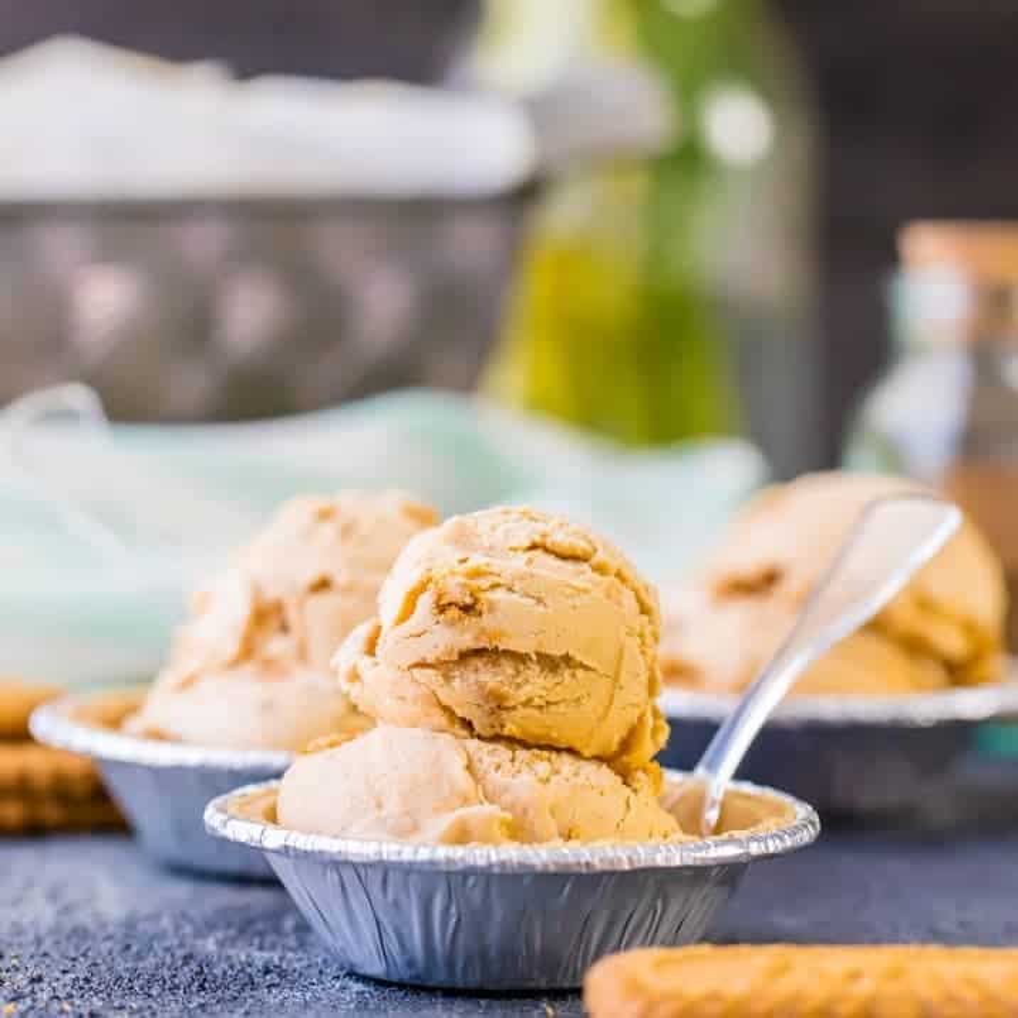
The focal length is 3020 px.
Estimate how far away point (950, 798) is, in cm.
71.0
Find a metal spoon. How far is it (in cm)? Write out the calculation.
Location: (831, 620)
Opposite edges: (703, 831), (930, 495)
Size in pixels = √((930 - 703)² + (831 - 495)²) = 405 px
True size ≈ 8.0 cm
Depth = focal length × true size / size in pixels = 3020 × 8.0 / 405 = 59.7 cm
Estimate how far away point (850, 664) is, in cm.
66.5
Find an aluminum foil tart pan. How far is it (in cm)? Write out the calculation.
Location: (508, 892)
Opposite edges: (218, 836), (815, 836)
Size in pixels = 815 - 218 = 597 px
True size ≈ 9.5 cm
Depth = focal length × true size / size in pixels = 3020 × 9.5 / 597 = 48.1 cm
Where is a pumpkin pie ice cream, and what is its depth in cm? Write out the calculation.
Location: (496, 694)
Opposite edges: (306, 831), (644, 583)
Size in pixels = √((644 - 306)² + (831 - 583)²) = 419 px
True size ≈ 6.9 cm
Depth = focal length × true size / size in pixels = 3020 × 6.9 / 419 = 49.7 cm
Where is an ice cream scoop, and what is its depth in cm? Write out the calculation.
Location: (464, 794)
Opposite edges: (282, 782), (674, 819)
Size in pixels = √((674 - 282)² + (819 - 782)²) = 394 px
True size ≈ 6.4 cm
Depth = focal length × true size / size in pixels = 3020 × 6.4 / 394 = 49.1 cm
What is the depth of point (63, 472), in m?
0.777
